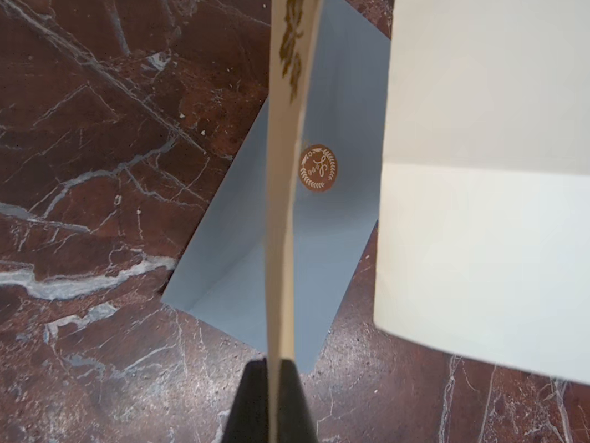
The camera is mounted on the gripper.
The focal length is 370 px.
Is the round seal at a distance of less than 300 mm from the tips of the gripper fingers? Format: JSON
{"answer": true}
